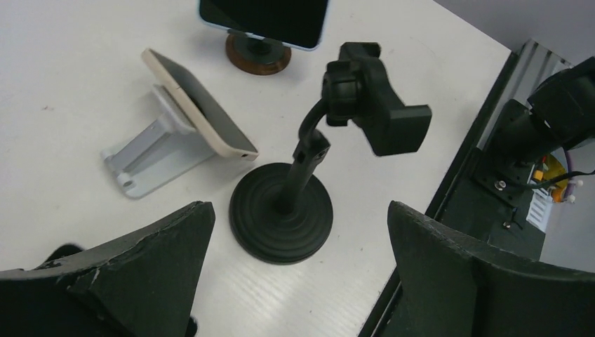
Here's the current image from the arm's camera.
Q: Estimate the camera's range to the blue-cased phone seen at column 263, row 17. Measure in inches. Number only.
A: 14.0
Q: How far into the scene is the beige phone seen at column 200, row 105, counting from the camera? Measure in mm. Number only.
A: 300
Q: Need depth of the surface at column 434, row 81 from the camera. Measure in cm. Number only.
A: 48.2
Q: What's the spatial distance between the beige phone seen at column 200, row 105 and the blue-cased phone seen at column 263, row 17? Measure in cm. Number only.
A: 13.9
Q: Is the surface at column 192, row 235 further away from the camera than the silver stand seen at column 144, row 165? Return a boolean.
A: false
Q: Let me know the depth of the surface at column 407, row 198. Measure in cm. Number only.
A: 37.7
